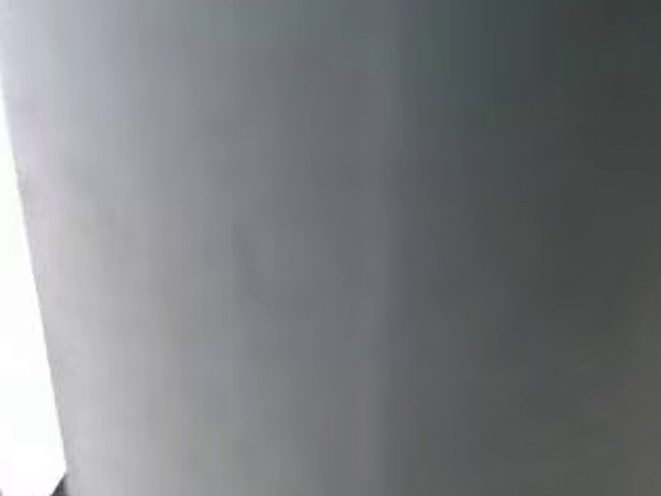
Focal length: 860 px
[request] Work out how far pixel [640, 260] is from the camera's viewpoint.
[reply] 4.5 centimeters
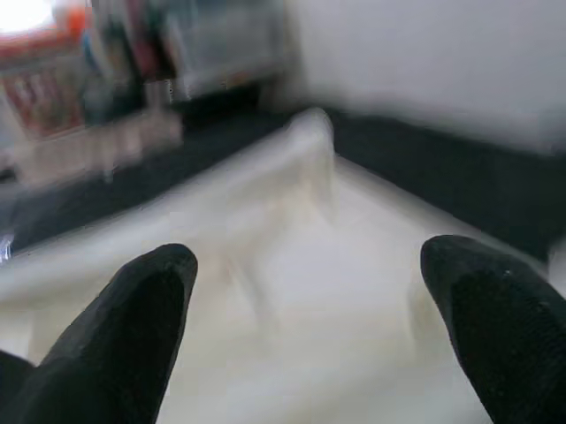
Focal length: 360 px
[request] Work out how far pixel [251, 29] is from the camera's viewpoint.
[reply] 89.9 centimeters
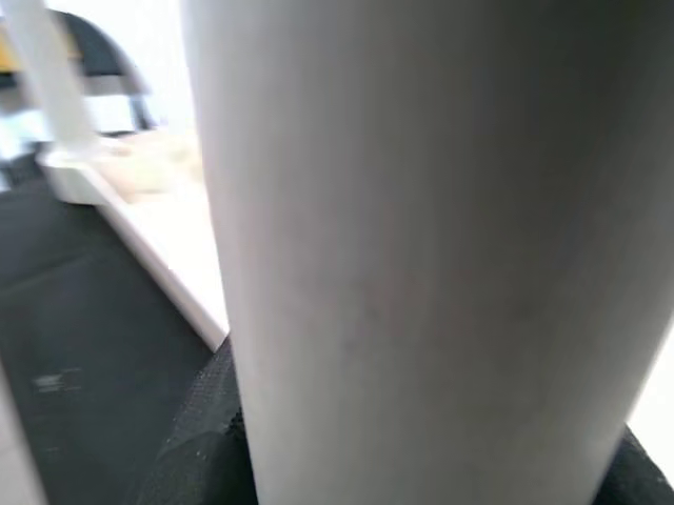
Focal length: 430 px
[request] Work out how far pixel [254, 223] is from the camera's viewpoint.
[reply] 4.9 centimeters
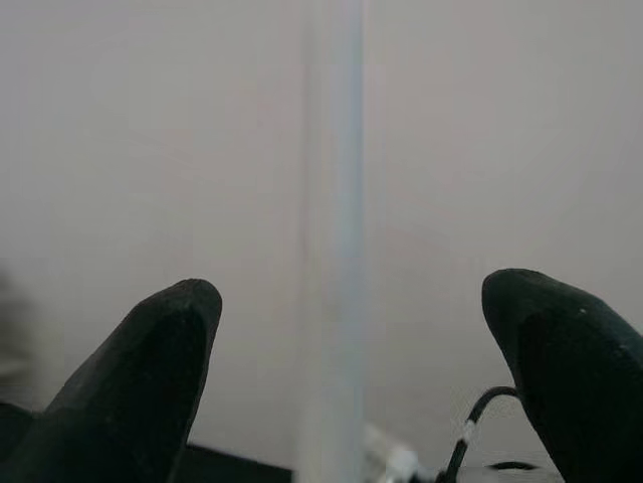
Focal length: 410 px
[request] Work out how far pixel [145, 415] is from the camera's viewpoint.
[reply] 6.4 centimeters
